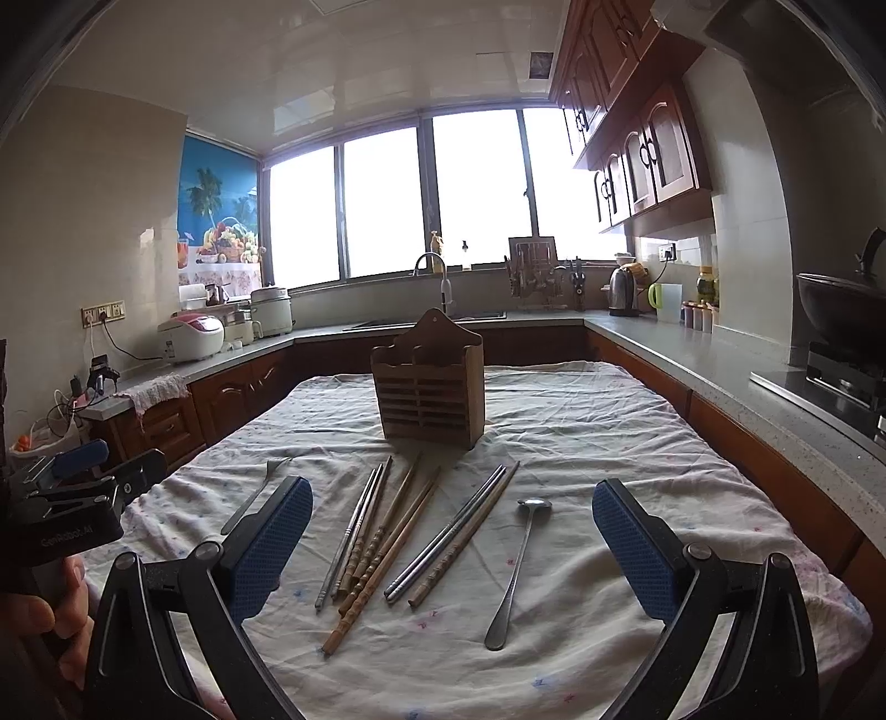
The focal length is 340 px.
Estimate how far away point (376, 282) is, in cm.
210.0
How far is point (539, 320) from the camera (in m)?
1.44
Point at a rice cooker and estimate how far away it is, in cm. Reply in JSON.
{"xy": [189, 336], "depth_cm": 117.9}
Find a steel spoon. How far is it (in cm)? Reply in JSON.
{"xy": [496, 633], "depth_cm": 18.0}
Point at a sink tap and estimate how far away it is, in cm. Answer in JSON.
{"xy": [447, 301], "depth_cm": 189.1}
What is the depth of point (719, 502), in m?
0.25
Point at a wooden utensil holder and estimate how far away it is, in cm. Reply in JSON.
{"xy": [429, 376], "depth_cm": 45.3}
